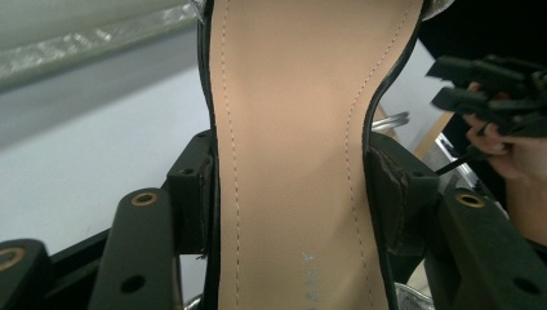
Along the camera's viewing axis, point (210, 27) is 0.082m out.
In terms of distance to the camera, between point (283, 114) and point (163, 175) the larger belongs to point (163, 175).
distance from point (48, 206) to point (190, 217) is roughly 0.180m
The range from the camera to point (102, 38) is 0.245m.
